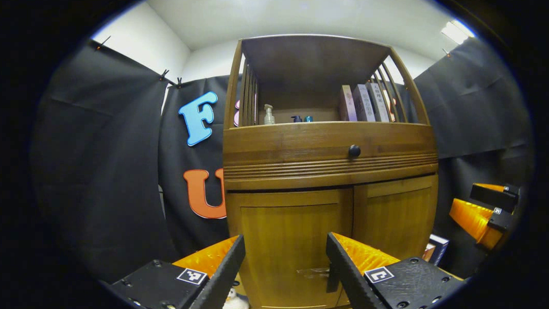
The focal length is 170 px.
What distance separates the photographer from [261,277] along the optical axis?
0.291 meters

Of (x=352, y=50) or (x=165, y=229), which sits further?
(x=165, y=229)

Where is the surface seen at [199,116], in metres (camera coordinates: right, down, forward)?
(-0.424, -0.245, 0.840)

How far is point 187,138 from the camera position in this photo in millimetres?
816

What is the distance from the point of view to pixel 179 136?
2.656ft

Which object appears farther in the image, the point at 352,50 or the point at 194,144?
the point at 194,144

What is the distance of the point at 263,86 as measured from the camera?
2.435ft

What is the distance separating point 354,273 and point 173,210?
93.2 centimetres

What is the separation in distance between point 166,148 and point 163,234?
0.517m

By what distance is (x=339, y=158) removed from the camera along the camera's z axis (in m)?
0.305

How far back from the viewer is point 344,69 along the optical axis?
58.9 centimetres

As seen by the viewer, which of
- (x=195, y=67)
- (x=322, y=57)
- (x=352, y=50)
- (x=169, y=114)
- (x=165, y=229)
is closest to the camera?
(x=352, y=50)

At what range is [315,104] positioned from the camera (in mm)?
725

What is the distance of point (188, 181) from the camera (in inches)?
30.21

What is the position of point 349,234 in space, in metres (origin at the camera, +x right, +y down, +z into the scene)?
(0.160, 0.195, 0.288)

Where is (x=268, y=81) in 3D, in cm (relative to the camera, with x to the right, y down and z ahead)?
(-3.6, -38.7, 70.3)

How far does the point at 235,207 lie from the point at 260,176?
9.2cm

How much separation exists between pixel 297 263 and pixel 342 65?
79.6 centimetres

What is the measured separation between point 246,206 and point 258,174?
78mm

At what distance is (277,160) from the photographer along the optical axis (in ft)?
1.035

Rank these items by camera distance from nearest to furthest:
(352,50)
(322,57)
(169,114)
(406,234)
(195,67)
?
(406,234) < (352,50) < (322,57) < (169,114) < (195,67)

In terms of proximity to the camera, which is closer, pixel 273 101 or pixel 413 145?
pixel 413 145

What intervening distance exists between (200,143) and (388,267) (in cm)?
89.7
